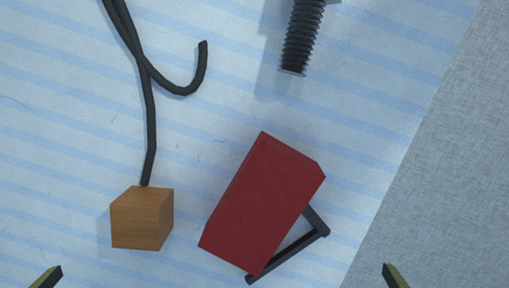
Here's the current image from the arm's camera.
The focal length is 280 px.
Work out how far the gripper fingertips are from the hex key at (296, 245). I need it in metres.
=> roughly 0.139 m
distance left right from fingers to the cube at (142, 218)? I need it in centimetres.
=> Should be 6.5 cm to the left.
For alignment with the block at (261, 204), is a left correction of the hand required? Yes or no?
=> No.
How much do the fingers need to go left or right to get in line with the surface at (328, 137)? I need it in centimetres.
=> About 6.2 cm to the right, I think.
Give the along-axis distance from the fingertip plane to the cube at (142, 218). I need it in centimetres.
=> About 8.8 cm.
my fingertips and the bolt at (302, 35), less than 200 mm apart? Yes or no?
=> Yes.
